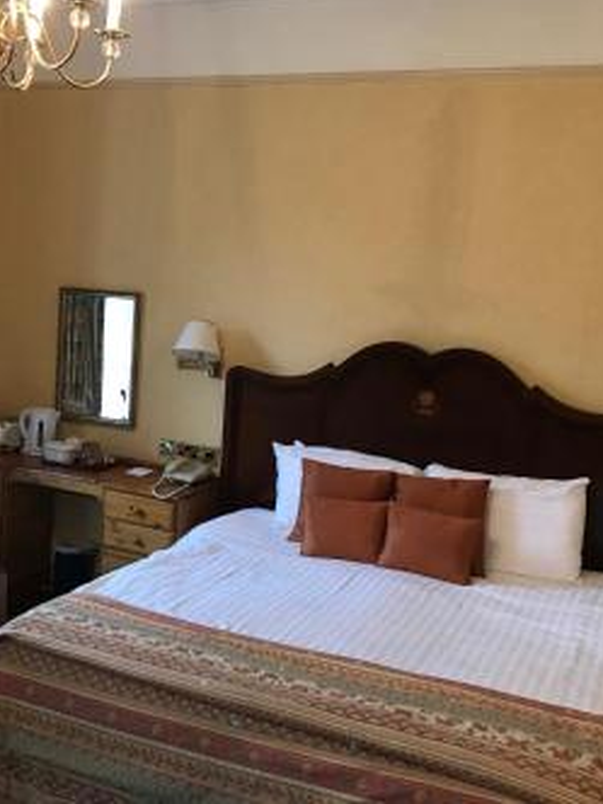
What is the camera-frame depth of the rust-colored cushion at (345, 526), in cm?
361.3
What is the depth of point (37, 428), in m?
4.656
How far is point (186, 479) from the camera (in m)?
4.277
